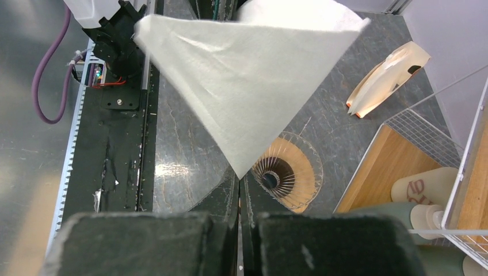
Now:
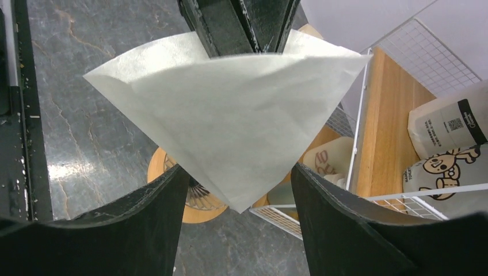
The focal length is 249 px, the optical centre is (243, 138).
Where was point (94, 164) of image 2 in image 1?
[189, 158]
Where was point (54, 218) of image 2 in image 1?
[153, 196]
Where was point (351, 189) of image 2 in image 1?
[450, 220]
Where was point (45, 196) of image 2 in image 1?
[150, 178]
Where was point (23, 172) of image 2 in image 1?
[139, 155]
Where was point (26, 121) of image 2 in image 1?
[147, 116]
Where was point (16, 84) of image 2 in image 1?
[146, 88]
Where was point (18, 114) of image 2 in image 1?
[143, 110]
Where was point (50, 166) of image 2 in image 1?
[157, 154]
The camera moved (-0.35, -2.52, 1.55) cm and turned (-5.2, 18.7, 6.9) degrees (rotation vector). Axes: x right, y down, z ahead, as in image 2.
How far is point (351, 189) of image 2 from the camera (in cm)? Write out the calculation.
Same point in image 1: (450, 220)
Lens distortion: small
With the camera's turn undone = (450, 220) rotated by (5.2, -18.7, -6.9) degrees = (342, 167)
Parallax in y = 167 − 189 = -22 px
Pixels from centre = 167 − 138 = 29 px
Depth = (focal length × move down − pixels from centre × move ahead) ÷ parallax = (249 × (-2.52) − 29 × 1.55) ÷ (-22) = (-627.48 − 44.95) ÷ (-22) = -672.43 ÷ (-22) = 30.6 cm
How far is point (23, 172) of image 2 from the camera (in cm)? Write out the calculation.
Same point in image 1: (139, 155)
Lens distortion: small
With the camera's turn undone = (139, 155) rotated by (5.2, -18.7, -6.9) degrees = (27, 154)
Parallax in y = 154 − 172 = -18 px
Pixels from centre = 154 − 138 = 16 px
Depth = (focal length × move down − pixels from centre × move ahead) ÷ parallax = (249 × (-2.52) − 16 × 1.55) ÷ (-18) = (-627.48 − 24.8) ÷ (-18) = -652.28 ÷ (-18) = 36.2 cm
